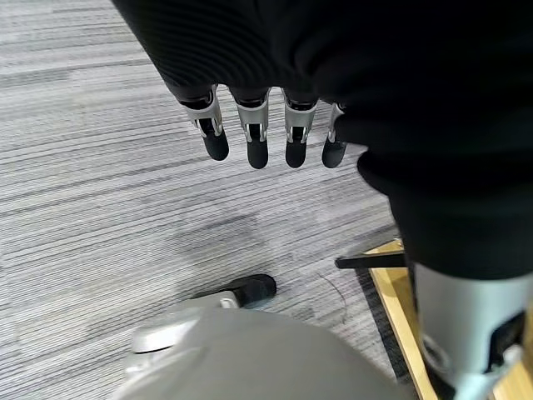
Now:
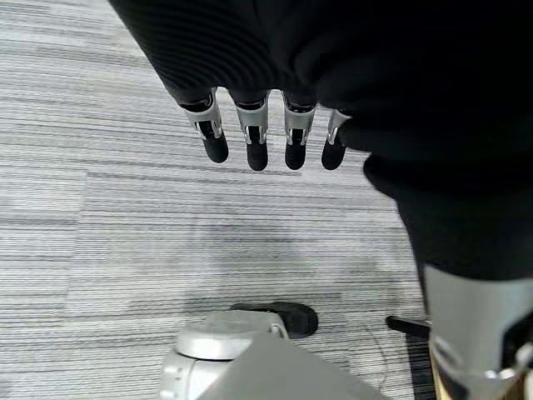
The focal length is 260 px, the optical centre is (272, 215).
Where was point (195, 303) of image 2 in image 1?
[154, 307]
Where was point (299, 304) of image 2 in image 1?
[255, 275]
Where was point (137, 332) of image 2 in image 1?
[104, 351]
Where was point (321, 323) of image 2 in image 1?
[279, 285]
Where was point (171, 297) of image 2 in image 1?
[127, 310]
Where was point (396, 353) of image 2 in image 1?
[350, 288]
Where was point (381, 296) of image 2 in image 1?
[327, 243]
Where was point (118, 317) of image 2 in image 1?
[80, 344]
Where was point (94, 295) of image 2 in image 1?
[47, 332]
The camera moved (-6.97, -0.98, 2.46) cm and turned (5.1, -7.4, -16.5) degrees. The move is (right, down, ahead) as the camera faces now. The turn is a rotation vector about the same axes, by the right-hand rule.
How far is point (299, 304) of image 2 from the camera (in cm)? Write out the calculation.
Same point in image 1: (255, 275)
Lens distortion: small
Without the rotation = (255, 275) rotated by (-5.1, 7.4, 16.5) degrees = (268, 297)
Disparity in x = 268 - 299 = -31 px
Pixels from centre = 268 - 272 = -4 px
Depth = (focal length * move right - pixels from centre * move ahead) / disparity = (260 * (-6.97) - (-4) * 2.46) / (-31) = (-1812.2 - (-9.84)) / (-31) = -1802.36 / (-31) = 58.1 cm
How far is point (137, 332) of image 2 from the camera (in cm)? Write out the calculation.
Same point in image 1: (104, 351)
Lens distortion: small
Without the rotation = (104, 351) rotated by (-5.1, 7.4, 16.5) degrees = (110, 321)
Disparity in x = 110 - 137 = -27 px
Pixels from centre = 110 - 272 = -162 px
Depth = (focal length * move right - pixels from centre * move ahead) / disparity = (260 * (-6.97) - (-162) * 2.46) / (-27) = (-1812.2 - (-398.52)) / (-27) = -1413.68 / (-27) = 52.4 cm
